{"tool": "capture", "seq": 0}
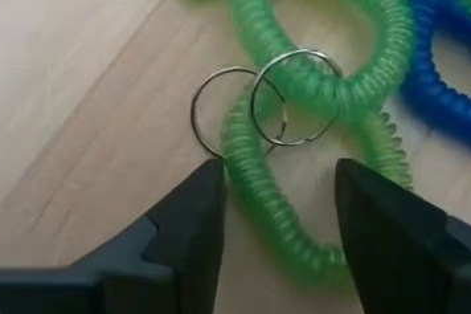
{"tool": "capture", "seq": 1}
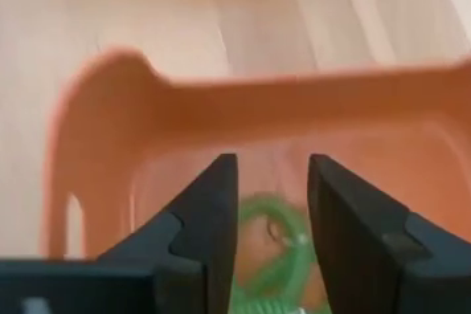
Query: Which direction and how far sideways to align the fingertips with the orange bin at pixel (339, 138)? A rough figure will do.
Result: 5 cm right, approximately.
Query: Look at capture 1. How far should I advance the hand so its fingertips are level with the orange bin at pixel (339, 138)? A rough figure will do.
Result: Approximately 12 cm.
